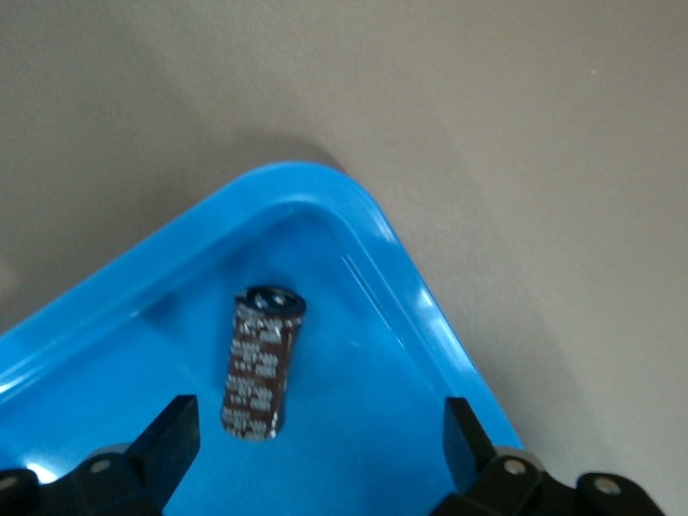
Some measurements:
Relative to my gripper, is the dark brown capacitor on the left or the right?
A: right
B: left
B: left
